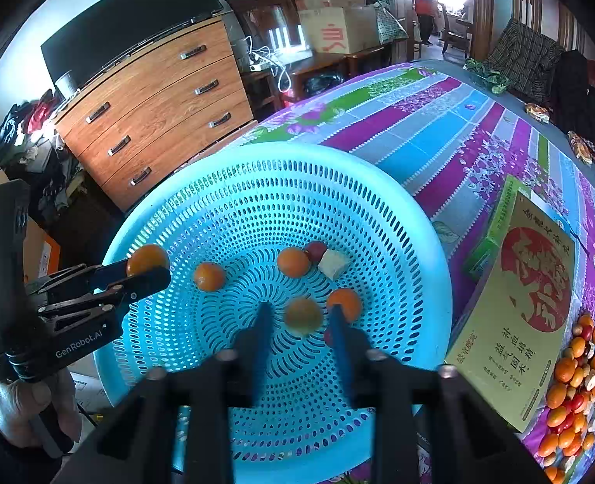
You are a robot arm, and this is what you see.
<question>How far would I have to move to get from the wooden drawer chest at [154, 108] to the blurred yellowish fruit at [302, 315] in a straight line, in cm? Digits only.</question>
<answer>98.0</answer>
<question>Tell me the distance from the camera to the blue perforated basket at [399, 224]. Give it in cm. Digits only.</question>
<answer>21.7</answer>
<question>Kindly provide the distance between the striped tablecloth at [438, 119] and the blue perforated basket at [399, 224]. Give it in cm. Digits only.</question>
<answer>43.9</answer>
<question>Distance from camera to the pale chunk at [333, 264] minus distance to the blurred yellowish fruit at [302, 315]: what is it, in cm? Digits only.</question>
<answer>6.7</answer>
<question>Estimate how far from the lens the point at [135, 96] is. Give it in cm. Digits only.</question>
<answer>63.0</answer>
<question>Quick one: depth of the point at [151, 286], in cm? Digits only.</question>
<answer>14.5</answer>
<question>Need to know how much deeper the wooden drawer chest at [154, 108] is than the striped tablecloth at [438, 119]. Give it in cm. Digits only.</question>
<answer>26.8</answer>
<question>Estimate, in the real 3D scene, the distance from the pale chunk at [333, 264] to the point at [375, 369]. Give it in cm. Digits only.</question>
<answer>20.5</answer>
